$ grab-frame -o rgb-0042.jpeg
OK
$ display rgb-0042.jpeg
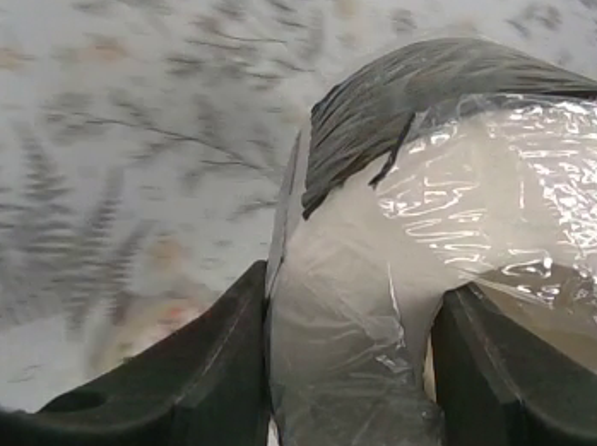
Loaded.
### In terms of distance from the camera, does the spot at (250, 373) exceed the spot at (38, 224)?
no

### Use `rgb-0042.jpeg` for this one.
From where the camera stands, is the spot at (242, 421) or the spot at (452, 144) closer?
the spot at (242, 421)

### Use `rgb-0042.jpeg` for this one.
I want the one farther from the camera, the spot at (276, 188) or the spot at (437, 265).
the spot at (276, 188)

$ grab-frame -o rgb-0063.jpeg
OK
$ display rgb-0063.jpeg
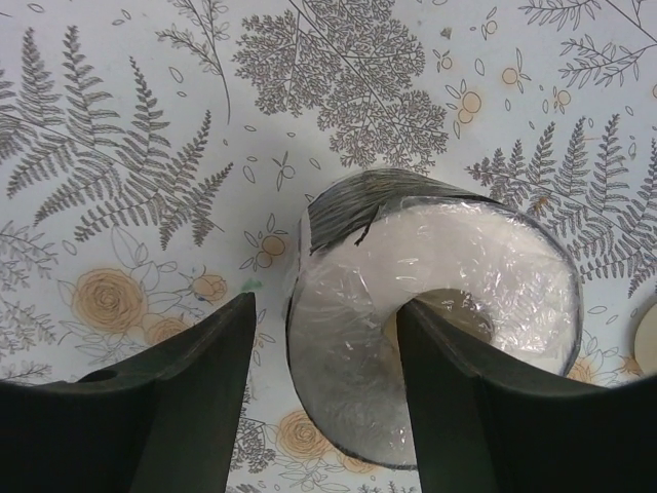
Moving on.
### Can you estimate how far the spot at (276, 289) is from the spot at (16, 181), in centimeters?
roughly 14.6cm

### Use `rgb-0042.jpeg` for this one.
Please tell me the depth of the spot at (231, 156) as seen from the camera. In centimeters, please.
roughly 33.3cm

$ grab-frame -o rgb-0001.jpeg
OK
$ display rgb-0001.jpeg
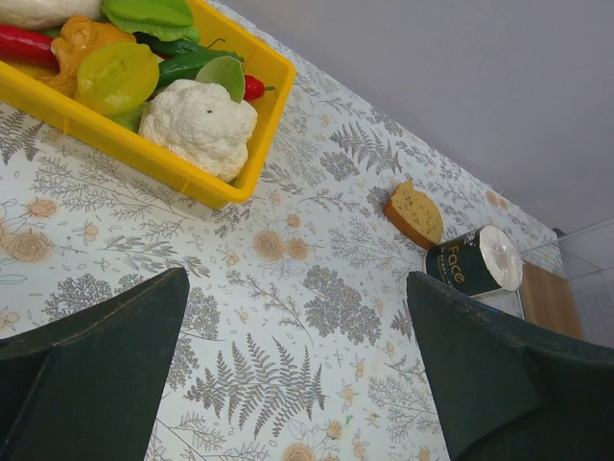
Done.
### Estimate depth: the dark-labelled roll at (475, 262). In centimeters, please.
roughly 51.8cm

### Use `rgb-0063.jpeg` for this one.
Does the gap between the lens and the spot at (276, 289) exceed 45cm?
no

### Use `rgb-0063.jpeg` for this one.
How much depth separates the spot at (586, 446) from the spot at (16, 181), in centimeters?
roughly 15.9cm

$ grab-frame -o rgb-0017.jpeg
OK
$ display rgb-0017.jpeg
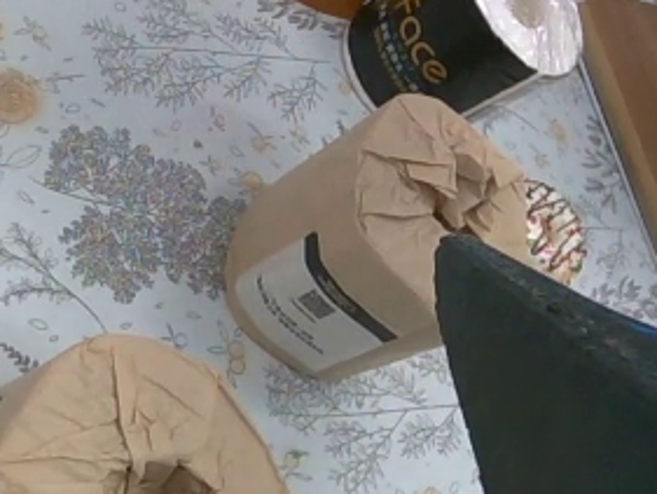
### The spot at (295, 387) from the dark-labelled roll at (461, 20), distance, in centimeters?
roughly 21.8cm

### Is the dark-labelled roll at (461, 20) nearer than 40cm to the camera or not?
no

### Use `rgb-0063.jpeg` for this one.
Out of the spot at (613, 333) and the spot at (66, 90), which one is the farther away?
the spot at (613, 333)

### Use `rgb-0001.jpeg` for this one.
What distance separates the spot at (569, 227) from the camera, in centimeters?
roughly 91.3cm

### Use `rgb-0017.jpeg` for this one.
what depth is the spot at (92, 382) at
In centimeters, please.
roughly 28.1cm

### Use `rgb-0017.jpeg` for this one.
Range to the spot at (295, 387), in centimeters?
roughly 47.4cm

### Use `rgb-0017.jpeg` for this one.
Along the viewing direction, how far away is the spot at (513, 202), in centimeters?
roughly 44.6cm

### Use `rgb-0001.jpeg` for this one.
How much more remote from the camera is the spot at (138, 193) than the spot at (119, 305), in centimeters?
roughly 29.4cm

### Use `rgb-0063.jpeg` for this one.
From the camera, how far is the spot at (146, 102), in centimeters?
roughly 20.1cm

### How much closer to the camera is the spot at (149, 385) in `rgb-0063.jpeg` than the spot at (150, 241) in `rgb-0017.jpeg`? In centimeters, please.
37.7cm

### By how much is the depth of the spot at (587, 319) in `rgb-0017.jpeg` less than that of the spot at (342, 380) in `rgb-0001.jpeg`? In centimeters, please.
33.0cm

